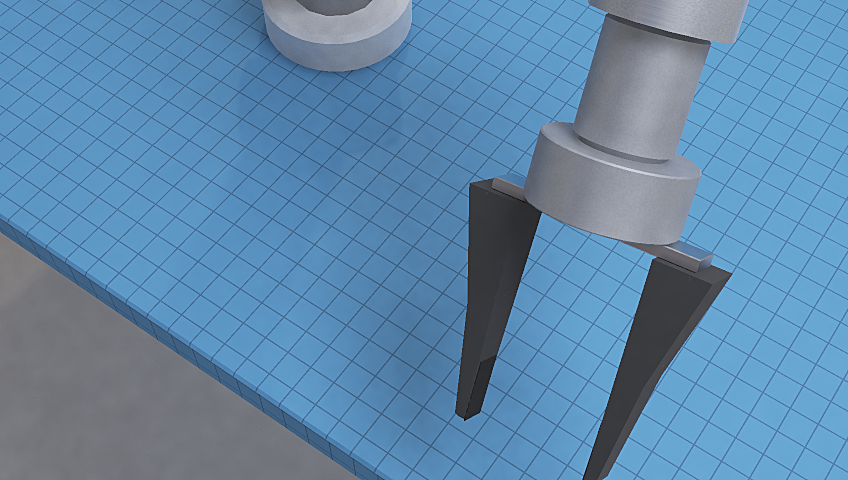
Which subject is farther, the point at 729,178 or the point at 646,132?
the point at 729,178

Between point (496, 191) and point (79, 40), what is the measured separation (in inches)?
16.79

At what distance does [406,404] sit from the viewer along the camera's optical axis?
0.653 meters

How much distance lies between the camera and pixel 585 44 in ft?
2.637

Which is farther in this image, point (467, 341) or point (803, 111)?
point (803, 111)

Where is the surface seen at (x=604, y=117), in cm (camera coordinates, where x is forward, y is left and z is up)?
(45.9, -7.2, 4.9)

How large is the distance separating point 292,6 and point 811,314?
0.389 metres

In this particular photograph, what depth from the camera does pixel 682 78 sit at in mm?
451

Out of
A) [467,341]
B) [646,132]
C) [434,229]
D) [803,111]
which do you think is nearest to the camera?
[646,132]

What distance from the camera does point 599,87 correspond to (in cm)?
46.0

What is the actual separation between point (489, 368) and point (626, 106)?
0.482 feet

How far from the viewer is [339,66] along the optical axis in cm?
78.2

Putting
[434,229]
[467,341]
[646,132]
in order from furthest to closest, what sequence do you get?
[434,229] > [467,341] > [646,132]

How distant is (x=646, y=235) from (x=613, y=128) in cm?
4.5

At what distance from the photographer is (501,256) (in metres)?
0.505

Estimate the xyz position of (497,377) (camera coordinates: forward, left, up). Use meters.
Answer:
(0.662, -0.042, -0.079)

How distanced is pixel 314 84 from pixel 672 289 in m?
0.387

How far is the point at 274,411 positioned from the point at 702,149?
0.324 meters

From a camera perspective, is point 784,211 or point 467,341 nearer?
point 467,341

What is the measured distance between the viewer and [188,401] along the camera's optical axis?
167.4 centimetres

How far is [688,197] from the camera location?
1.527 feet

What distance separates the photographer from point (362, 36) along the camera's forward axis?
765 mm

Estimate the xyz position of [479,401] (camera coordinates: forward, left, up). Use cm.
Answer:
(53.9, -2.6, -7.6)
